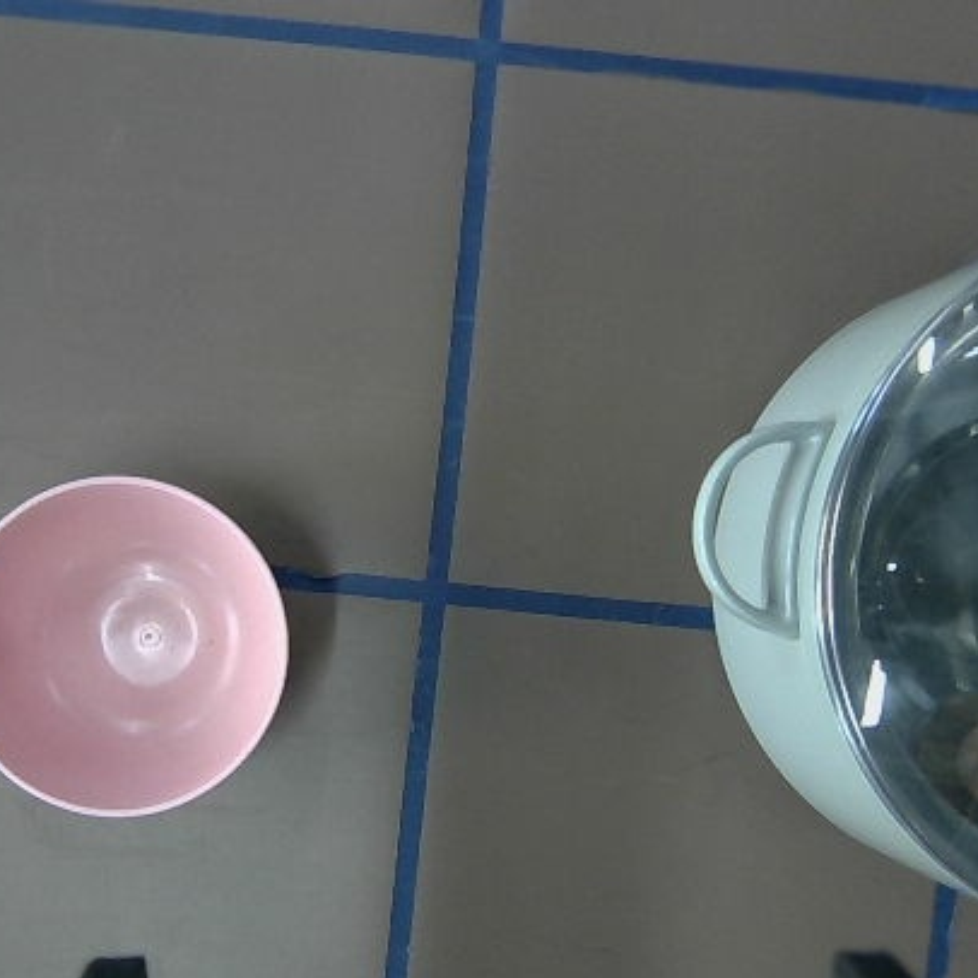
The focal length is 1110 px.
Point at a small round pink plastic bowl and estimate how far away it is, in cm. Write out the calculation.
Location: (114, 627)
Edge pixels: (116, 478), (116, 815)
Span in the image = 815 − 478 = 337 px
Physical span ≈ 13.4 cm
Depth = focal length × physical span / span in the image = 1110 × 13.4 / 337 = 44.1 cm
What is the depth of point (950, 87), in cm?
48.6
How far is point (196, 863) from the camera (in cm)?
49.6
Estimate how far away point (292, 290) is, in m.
0.491
